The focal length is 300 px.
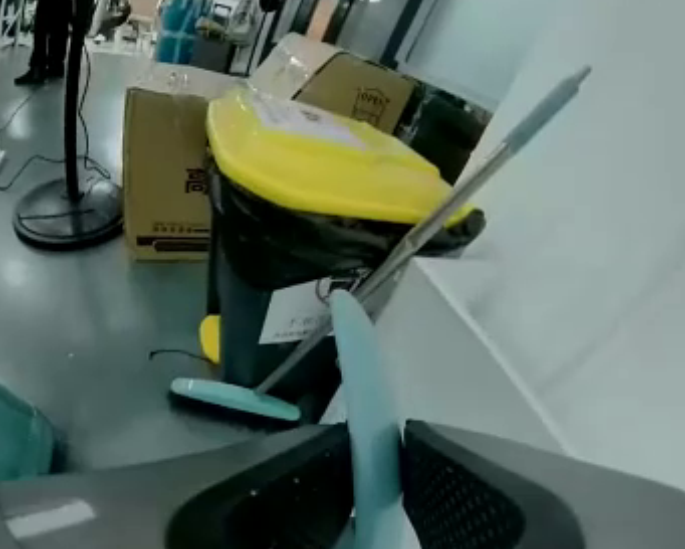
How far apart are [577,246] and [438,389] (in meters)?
0.27

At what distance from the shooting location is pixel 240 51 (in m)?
2.68

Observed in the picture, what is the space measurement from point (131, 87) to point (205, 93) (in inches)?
7.04

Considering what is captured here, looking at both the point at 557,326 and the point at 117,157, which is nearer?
the point at 557,326

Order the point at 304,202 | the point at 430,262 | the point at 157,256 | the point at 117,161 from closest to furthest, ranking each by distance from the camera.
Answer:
the point at 304,202, the point at 430,262, the point at 157,256, the point at 117,161

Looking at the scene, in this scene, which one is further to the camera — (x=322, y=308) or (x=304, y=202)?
(x=322, y=308)

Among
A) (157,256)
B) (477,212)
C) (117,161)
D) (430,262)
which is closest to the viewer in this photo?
(430,262)

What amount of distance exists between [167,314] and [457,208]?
73.7 centimetres

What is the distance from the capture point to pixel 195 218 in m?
0.83

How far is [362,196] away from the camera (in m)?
0.34

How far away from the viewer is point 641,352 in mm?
257

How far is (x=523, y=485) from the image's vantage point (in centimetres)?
5.8

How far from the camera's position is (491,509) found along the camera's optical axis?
0.202 feet

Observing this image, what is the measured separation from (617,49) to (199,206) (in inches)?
37.20

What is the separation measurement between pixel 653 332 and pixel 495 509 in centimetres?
37.8

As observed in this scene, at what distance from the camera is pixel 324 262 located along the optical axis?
1.230 feet

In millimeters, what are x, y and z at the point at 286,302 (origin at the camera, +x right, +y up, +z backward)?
(-80, -40, -429)

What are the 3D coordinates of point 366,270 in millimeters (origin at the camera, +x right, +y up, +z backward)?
(32, 5, -402)

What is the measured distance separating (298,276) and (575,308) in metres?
0.38

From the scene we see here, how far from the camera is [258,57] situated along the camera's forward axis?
266.5cm

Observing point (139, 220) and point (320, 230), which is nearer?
point (320, 230)

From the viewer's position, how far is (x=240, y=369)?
21.31 inches

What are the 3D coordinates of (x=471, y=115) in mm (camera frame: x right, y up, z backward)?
(493, 633, -1047)
